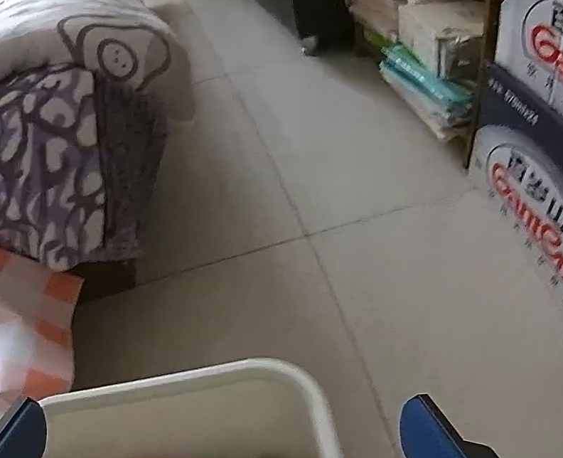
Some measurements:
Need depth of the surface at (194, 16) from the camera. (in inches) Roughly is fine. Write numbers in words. fifty-seven inches
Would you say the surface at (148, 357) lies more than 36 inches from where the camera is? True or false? false
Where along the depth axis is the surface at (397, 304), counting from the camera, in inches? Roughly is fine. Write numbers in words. twenty-four inches
